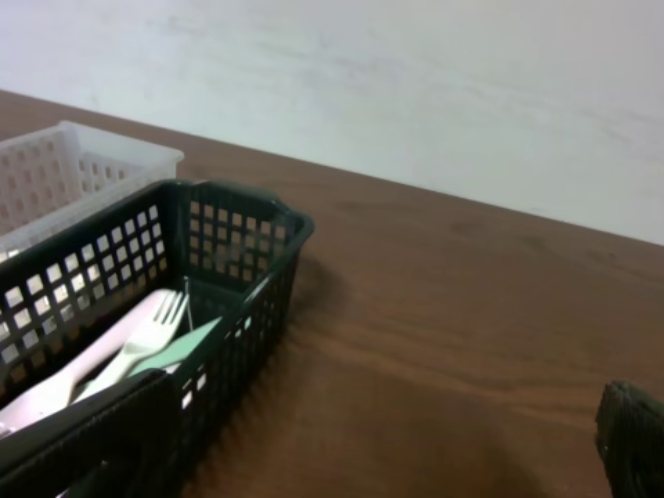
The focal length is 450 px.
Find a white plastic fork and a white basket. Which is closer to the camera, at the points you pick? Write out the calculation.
White plastic fork: pixel (148, 339), depth ≈ 29.5 cm
White basket: pixel (32, 181), depth ≈ 35.8 cm
Depths: 29.5 < 35.8
Closer to the camera: white plastic fork
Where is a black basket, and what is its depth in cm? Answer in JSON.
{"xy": [204, 240], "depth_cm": 35.8}
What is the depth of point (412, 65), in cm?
53.7
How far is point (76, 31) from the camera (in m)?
0.60
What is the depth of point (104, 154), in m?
0.38
